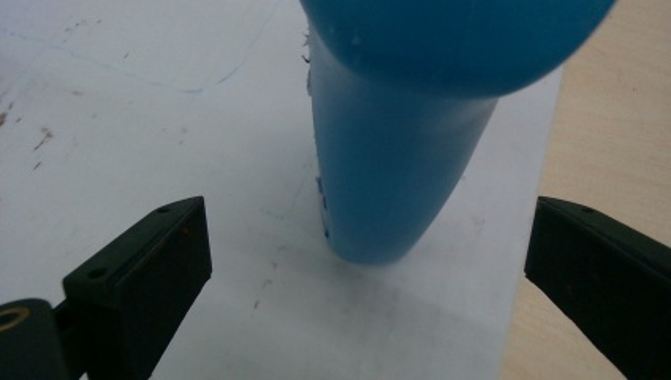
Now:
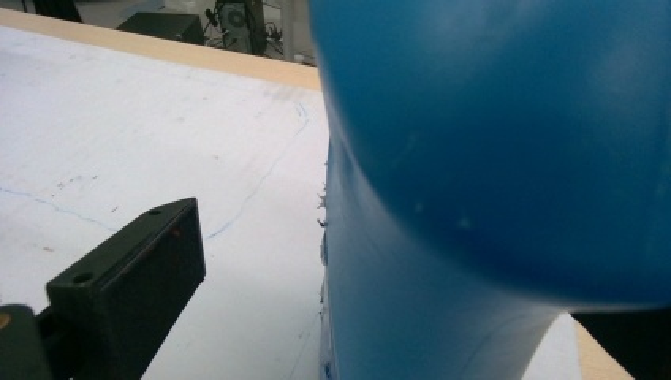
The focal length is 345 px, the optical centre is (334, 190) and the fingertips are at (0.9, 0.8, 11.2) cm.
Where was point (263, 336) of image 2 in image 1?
[273, 166]
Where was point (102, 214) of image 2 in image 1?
[116, 60]
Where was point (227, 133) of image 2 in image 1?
out of view
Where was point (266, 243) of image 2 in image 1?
[271, 86]
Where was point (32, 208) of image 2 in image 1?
[49, 53]
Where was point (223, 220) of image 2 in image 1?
[231, 66]
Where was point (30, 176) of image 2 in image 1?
[37, 20]
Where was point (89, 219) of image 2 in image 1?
[105, 65]
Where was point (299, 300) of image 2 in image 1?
[301, 134]
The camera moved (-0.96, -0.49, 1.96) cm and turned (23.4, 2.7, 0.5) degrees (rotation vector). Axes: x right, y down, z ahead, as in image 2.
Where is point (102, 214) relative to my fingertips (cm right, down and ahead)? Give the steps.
Same point in image 1: (116, 60)
Lens distortion: small
Without the rotation = (116, 60) rotated by (-23.4, -2.7, -0.5) degrees = (107, 207)
Parallax in y = 207 - 214 = -7 px, too small to triangulate
Depth by eye ≈ 21.9 cm
Right of the camera ≈ -14.9 cm
Down from the camera ≈ 1.5 cm
From the fingertips = (right, down, depth) - fingertips = (-14.9, 1.5, 21.9) - (0.9, 0.8, 11.2) = (-15.8, 0.7, 10.7) cm
Between the fingers? no
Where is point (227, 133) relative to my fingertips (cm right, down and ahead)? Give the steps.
Same point in image 1: out of view, so can't triangulate
Depth by eye ≈ 28.5 cm
Right of the camera = (x - centre x) * depth / focal length = (227 - 334) * 28.5 / 345 = -8.8 cm
Down from the camera = (y - centre y) * depth / focal length = (133 - 190) * 28.5 / 345 = -4.7 cm
From the fingertips = (right, down, depth) - fingertips = (-8.8, -4.7, 28.5) - (0.9, 0.8, 11.2) = (-9.7, -5.5, 17.3) cm
Between the fingers? no
